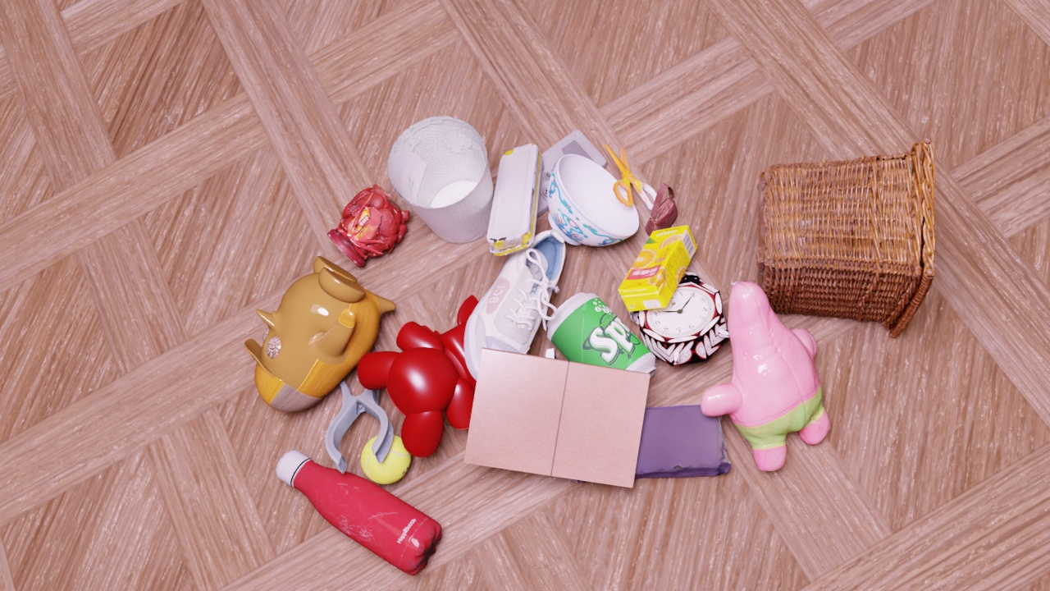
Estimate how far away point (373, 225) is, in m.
1.04
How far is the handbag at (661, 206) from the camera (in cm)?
102.2
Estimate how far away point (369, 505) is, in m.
0.95
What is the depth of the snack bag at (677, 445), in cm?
96.3
